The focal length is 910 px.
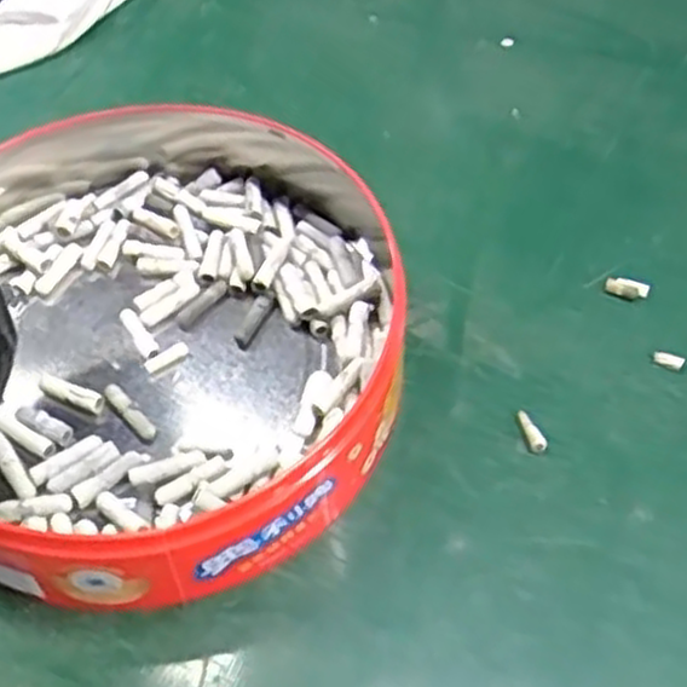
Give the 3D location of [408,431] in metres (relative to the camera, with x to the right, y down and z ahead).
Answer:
(0.030, 0.040, 0.432)

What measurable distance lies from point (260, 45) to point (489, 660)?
429 mm

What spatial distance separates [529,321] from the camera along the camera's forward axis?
467mm

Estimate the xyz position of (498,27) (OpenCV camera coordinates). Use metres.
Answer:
(0.112, -0.229, 0.648)

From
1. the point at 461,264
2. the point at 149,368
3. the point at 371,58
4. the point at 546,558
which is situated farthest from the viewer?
the point at 371,58

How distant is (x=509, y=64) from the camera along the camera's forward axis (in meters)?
0.614

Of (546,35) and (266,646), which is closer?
(266,646)

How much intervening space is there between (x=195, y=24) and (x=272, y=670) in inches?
18.19

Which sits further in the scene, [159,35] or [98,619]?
[159,35]

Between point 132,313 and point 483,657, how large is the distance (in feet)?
0.768

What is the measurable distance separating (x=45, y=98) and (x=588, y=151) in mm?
366

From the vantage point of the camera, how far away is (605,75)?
0.590 m

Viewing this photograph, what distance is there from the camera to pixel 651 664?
0.363m

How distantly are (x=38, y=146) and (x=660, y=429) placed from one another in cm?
37.7

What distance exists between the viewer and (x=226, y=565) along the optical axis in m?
0.364

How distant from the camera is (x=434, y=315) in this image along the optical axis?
0.475 meters

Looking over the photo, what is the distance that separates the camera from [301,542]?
1.271 ft

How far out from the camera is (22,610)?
380 millimetres

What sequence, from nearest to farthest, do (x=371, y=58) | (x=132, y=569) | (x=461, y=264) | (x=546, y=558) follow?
(x=132, y=569) → (x=546, y=558) → (x=461, y=264) → (x=371, y=58)

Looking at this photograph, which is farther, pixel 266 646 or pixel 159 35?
pixel 159 35

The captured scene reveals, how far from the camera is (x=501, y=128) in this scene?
578mm

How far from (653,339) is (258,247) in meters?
0.206

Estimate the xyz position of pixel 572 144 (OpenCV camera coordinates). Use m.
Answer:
(0.141, -0.123, 0.562)
